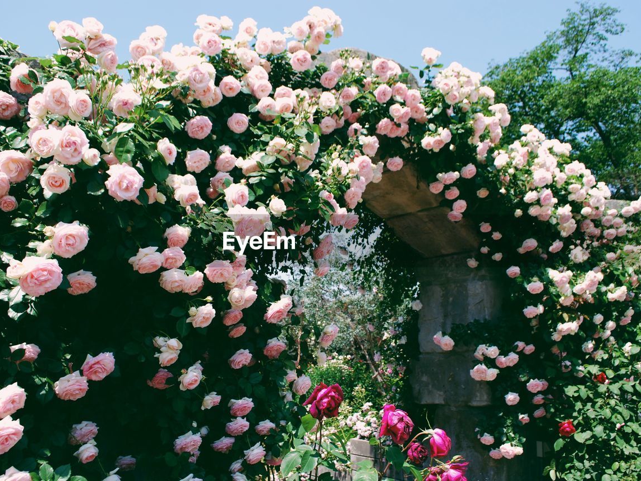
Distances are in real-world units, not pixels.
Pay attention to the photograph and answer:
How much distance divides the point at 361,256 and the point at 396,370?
0.96 metres

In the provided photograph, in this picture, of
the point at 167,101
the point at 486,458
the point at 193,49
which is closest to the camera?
the point at 167,101

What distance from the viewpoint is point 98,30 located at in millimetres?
1759

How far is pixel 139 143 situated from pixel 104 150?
102mm

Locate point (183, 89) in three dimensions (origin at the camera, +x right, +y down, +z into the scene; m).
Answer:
(-0.48, -0.53, 1.93)

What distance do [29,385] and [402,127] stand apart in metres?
2.01

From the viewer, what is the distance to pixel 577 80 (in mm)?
13415

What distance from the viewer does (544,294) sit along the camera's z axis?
3375mm

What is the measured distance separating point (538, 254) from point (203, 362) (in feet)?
8.13

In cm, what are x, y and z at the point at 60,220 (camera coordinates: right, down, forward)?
(-72, -6, 152)

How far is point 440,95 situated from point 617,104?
12432 millimetres

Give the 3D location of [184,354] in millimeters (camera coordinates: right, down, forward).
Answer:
(-429, 362, 1742)

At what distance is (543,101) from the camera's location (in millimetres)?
13514

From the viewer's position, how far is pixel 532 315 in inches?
131

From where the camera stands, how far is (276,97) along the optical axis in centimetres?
224

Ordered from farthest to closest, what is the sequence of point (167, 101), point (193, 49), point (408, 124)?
point (408, 124) → point (193, 49) → point (167, 101)

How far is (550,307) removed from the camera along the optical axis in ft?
11.2

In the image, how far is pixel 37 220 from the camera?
153cm

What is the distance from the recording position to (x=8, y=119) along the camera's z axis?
1749 millimetres

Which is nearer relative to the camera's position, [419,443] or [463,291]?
[419,443]

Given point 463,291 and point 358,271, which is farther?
point 358,271

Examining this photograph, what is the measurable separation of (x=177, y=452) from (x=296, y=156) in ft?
3.62

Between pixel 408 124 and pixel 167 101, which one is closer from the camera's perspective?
pixel 167 101
